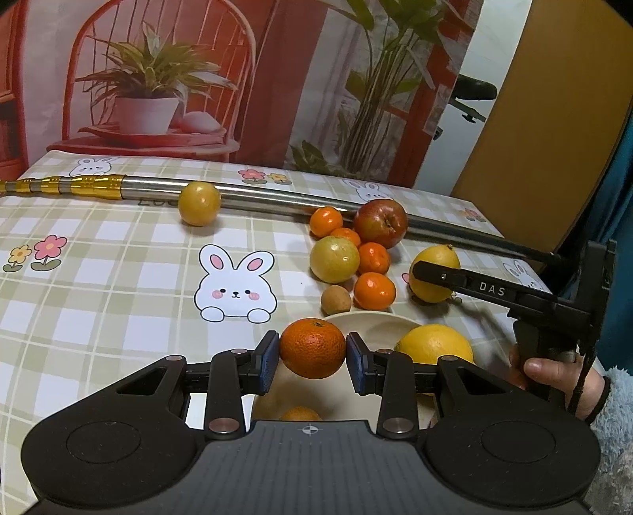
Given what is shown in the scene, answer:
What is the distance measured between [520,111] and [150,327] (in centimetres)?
76.7

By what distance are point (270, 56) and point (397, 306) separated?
535 millimetres

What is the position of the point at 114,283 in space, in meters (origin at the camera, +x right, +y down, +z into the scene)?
(-0.168, 0.014, 0.211)

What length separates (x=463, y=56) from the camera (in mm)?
548

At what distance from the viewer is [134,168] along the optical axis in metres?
0.361

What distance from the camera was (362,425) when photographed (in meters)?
0.060

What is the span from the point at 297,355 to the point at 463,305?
26.6 cm

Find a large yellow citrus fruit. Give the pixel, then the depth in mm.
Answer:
(434, 344), 190 mm

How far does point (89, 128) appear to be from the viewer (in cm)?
45.2

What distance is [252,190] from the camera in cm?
33.0

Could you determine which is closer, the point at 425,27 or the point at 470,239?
the point at 470,239

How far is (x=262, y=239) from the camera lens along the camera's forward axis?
31.0 centimetres

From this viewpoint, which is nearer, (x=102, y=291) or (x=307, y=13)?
(x=102, y=291)

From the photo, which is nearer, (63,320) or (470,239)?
(63,320)

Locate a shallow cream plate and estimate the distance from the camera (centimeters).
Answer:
(368, 321), 23.0 centimeters

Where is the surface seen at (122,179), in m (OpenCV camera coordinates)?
(-0.221, -0.102, 0.284)

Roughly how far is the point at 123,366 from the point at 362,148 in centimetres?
69.3

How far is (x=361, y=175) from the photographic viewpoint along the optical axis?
2.447ft

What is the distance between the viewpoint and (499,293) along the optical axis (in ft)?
0.628
